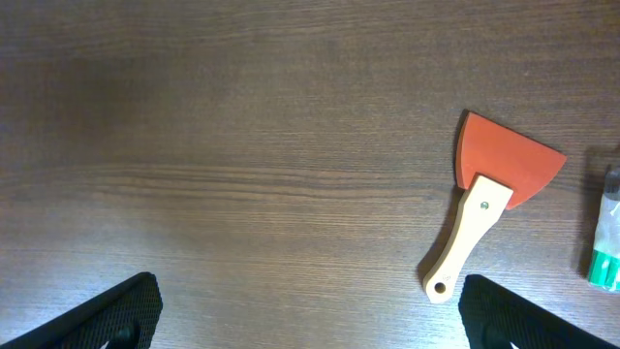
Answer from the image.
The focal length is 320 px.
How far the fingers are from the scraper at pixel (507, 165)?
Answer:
0.281 metres
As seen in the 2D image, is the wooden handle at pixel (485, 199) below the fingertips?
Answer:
no
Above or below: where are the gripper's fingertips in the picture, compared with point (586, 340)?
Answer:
above
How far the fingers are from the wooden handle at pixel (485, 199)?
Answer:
0.261 metres
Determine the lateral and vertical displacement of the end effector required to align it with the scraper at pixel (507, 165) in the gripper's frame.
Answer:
right: 0.189 metres / down: 0.045 metres
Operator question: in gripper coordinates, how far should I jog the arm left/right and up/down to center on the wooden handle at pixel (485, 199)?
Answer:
right: 0.167 metres / down: 0.073 metres
